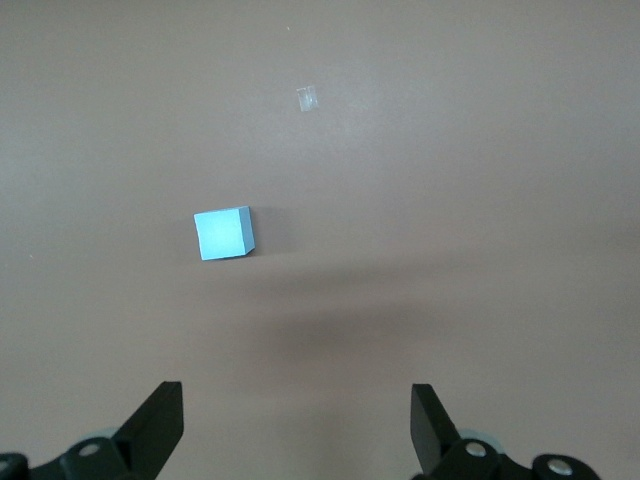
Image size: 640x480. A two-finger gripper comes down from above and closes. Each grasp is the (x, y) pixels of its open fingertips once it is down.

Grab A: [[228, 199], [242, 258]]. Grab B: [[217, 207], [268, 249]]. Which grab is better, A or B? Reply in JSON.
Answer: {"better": "A", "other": "finger_hits_object"}

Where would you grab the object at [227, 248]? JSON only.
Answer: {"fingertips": [[194, 229], [259, 228]]}

